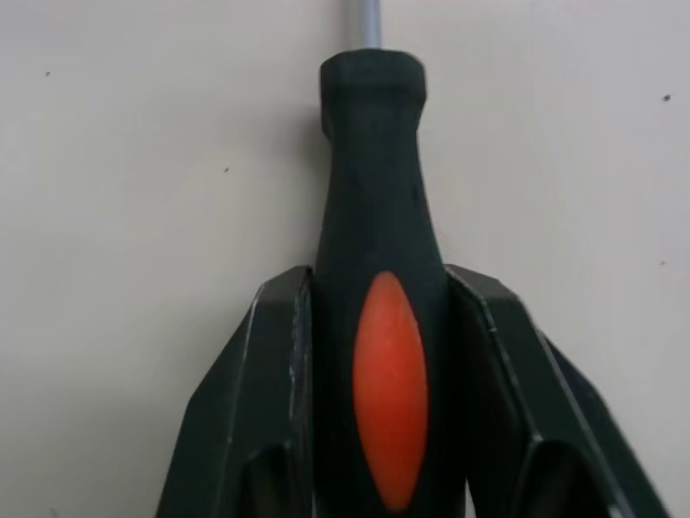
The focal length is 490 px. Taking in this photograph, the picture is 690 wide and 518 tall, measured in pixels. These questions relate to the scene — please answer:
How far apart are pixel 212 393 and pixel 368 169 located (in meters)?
0.046

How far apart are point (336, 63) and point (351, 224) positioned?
0.034m

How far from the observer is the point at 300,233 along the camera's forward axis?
0.104m

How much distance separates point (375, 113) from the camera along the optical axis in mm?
89

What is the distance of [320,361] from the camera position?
77 mm

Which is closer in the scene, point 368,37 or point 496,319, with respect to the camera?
point 496,319

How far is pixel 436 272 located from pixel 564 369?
0.027m

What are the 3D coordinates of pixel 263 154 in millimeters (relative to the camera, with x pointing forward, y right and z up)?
(110, -18, 24)

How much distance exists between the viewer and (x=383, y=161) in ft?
0.284

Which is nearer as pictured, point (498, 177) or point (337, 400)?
point (337, 400)

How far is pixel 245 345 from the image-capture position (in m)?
0.066

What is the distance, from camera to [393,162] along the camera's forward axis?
0.285 feet

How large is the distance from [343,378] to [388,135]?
4.4 cm

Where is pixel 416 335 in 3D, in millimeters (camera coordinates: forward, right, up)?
(75, 11, -12)

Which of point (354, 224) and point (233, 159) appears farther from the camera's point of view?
point (233, 159)

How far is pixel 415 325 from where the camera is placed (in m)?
0.076

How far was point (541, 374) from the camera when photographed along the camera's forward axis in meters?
0.060

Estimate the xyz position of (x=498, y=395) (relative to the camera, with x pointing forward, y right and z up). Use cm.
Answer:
(6.1, 1.9, -1.7)

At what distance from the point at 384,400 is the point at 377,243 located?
25 mm

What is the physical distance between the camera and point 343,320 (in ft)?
0.253
